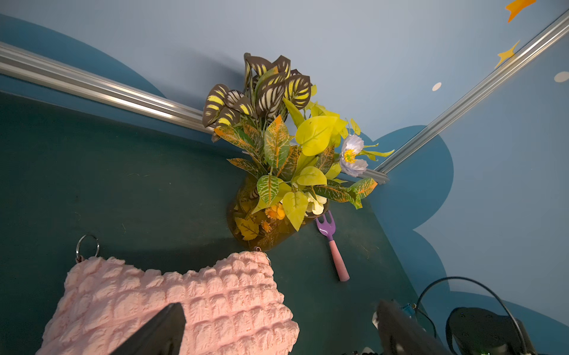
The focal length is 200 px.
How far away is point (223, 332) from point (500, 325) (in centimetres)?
33.9

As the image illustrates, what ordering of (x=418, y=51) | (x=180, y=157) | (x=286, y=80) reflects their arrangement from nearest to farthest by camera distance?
(x=286, y=80) < (x=180, y=157) < (x=418, y=51)

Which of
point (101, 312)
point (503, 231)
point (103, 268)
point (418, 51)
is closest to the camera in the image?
point (101, 312)

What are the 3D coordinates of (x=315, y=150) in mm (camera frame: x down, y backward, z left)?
(-63, -319, -56)

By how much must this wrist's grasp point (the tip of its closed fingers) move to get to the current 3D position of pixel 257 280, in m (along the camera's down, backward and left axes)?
(0.072, -0.202, 0.035)

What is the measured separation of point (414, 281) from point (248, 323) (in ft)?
2.367

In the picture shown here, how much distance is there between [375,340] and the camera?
47.7 cm

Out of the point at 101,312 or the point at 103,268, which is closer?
the point at 101,312

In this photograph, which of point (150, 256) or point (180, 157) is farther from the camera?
point (180, 157)

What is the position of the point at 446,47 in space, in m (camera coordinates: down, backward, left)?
(-0.333, -0.485, -0.405)

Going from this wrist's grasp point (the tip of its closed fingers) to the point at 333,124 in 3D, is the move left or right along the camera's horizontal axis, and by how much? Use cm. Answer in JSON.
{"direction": "right", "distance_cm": 8.4}

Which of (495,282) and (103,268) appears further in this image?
(495,282)

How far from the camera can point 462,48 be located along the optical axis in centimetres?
49.8

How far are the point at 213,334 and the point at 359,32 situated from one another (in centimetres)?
55.1

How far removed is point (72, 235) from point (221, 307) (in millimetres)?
241

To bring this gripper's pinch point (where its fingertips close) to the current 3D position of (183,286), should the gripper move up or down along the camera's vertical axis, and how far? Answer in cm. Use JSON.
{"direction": "down", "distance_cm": 5.4}

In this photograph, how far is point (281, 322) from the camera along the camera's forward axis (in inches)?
10.99

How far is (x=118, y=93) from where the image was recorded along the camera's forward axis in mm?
349

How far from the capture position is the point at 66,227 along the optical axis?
0.284 metres

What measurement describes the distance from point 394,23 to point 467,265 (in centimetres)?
67.2

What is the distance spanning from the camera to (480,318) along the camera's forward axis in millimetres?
263

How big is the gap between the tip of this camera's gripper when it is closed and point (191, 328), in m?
0.180

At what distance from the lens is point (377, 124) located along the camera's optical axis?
63.9 cm

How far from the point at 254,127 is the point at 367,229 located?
587mm

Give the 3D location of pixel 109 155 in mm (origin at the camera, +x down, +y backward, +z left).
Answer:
(-66, -367, 315)

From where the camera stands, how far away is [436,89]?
58.7cm

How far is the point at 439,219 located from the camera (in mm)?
683
